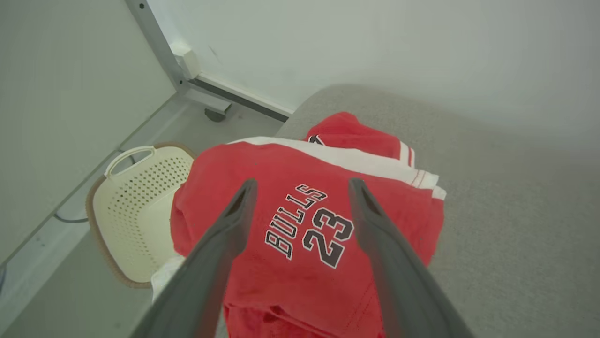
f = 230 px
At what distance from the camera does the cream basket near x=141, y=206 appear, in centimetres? Somewhere near 61 cm.
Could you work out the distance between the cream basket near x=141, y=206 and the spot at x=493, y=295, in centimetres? Estimated: 74 cm.
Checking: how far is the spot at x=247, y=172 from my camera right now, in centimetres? 20 cm.
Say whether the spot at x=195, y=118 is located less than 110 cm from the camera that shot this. yes
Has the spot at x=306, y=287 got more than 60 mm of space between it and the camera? yes
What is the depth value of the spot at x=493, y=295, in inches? About 7 in.
